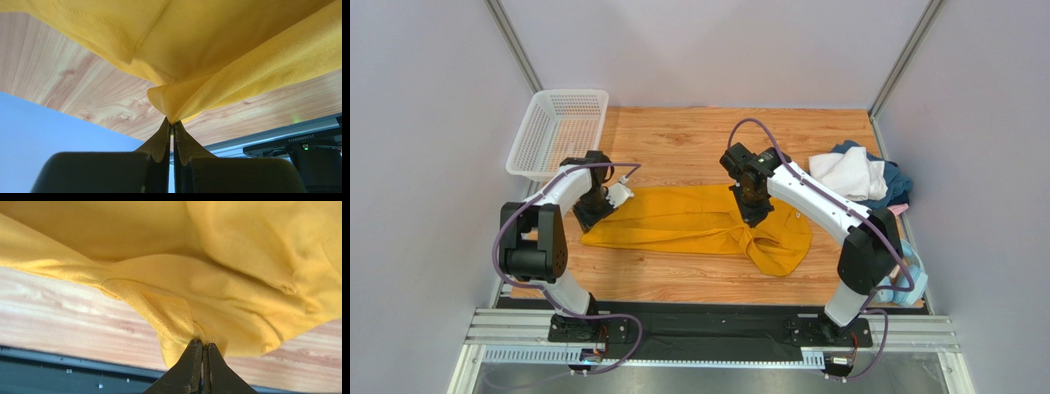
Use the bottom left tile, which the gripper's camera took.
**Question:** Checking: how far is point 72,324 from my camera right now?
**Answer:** 11.8 in

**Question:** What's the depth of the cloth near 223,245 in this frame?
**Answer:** 8.8 in

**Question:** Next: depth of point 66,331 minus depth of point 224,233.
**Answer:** 3.5 in

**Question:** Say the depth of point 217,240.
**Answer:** 8.8 in

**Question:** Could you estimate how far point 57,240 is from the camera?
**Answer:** 9.2 in

